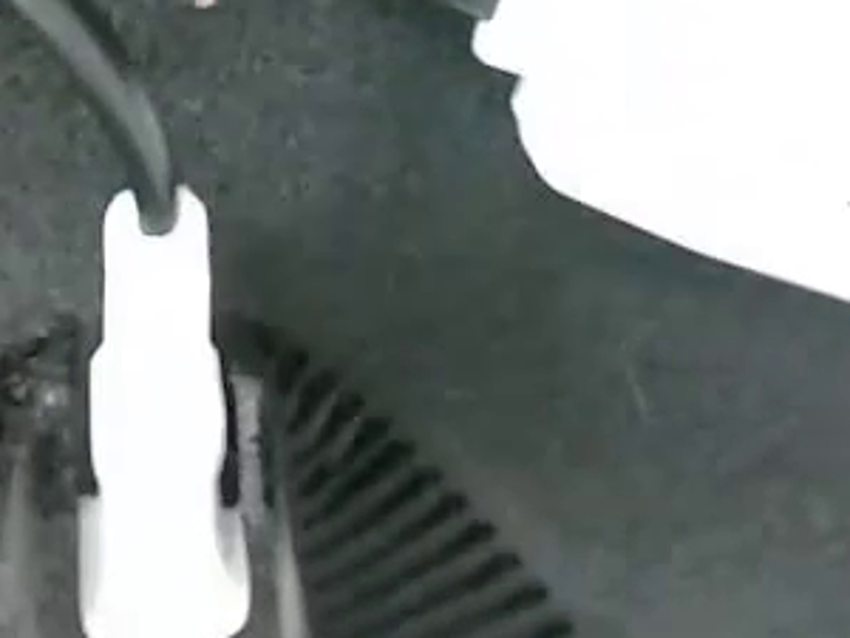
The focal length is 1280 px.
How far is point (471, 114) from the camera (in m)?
0.129
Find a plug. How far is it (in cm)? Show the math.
Position in the image: (160, 429)
Opposite edges: (89, 438), (228, 438)
Apparent span = 228 - 89 = 139 px
True span ≈ 1.3 cm
Depth = focal length * true span / apparent span = 1280 * 1.3 / 139 = 12.0 cm
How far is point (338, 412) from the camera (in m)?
0.115
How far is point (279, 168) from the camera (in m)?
0.132
